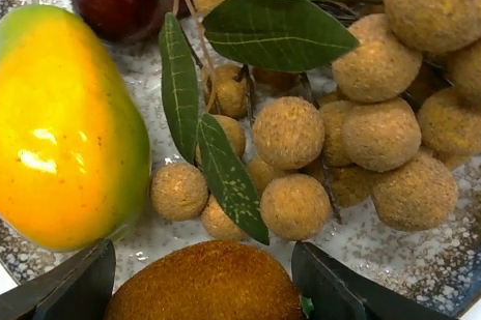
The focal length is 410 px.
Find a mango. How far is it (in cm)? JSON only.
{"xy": [60, 156], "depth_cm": 14.0}
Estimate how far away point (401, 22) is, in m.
0.098
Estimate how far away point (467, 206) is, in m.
0.175
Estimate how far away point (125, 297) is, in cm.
11.8
